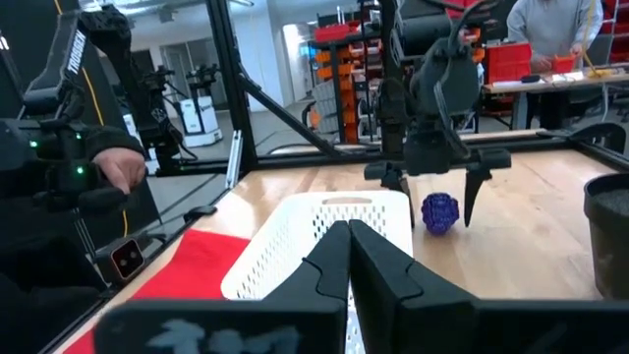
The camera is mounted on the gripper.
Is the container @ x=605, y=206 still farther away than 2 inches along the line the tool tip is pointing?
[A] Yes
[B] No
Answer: [A] Yes
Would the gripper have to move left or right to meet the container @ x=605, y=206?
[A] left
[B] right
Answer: [B] right
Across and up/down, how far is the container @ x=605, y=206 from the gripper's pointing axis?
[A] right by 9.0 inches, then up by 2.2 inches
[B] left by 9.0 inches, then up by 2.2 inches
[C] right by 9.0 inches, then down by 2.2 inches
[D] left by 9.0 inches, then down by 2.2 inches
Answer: [C] right by 9.0 inches, then down by 2.2 inches
